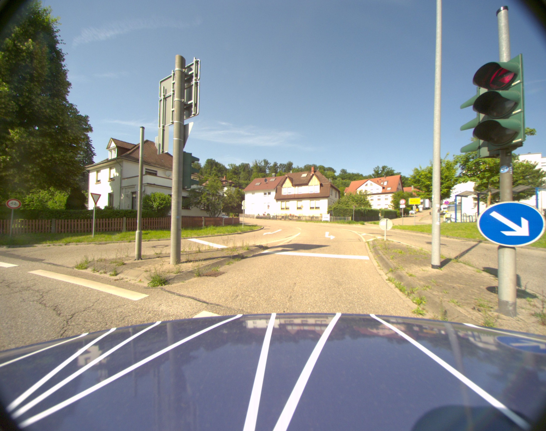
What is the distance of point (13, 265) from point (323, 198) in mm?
36657

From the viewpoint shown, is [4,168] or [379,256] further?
[4,168]

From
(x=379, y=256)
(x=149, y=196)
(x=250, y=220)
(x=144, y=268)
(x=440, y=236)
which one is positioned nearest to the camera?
(x=440, y=236)

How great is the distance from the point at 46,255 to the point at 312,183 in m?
36.2

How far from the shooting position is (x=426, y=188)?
19458mm

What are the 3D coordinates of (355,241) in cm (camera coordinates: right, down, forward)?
(525, 150, 1234)

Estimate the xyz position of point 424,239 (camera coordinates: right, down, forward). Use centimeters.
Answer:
(1056, 152, 1347)

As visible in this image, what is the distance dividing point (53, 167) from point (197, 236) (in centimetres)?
1078

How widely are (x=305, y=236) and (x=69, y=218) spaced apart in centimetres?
1641

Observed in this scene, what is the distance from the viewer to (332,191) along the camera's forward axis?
135 feet

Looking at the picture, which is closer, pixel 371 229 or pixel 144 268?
pixel 144 268

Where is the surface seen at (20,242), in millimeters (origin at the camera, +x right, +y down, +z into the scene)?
(-14020, 1372, 10601)

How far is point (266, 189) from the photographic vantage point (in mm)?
43584

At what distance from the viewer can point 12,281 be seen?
16.8 ft

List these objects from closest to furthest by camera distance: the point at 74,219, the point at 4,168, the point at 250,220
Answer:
the point at 4,168 < the point at 74,219 < the point at 250,220

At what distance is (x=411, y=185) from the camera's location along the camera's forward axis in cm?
2037

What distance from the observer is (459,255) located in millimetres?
8125

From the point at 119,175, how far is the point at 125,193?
2.57m

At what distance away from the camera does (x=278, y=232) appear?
56.6ft

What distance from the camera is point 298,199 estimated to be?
40300 millimetres

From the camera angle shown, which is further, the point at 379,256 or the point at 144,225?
the point at 144,225

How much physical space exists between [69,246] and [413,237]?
22.3 m

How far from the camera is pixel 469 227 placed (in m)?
3.03
